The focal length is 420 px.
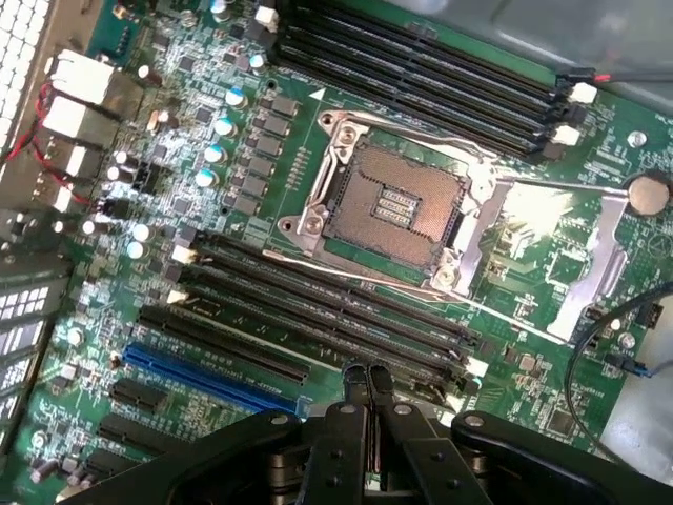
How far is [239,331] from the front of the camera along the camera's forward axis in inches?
7.91

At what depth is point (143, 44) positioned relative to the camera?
0.20 metres

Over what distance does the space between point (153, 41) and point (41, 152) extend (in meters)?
0.07

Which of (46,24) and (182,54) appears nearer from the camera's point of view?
(46,24)

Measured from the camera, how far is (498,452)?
0.304 feet

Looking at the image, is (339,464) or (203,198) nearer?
(339,464)

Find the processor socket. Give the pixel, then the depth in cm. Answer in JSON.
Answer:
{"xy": [391, 206], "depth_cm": 20.5}

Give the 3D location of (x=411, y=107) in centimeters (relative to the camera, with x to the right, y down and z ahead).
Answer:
(3.7, -7.3, 20.1)

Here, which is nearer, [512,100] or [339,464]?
[339,464]

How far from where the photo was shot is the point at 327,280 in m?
0.20

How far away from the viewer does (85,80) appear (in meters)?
0.18

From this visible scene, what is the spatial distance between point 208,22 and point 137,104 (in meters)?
0.05

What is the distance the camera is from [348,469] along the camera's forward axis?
0.256 ft

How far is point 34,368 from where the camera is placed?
21.4cm

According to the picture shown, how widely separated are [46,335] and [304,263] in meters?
0.14

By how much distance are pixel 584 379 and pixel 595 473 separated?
0.505 ft

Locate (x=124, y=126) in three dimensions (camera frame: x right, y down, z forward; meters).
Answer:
(-0.106, -0.066, 0.206)

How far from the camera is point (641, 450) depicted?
21.0cm
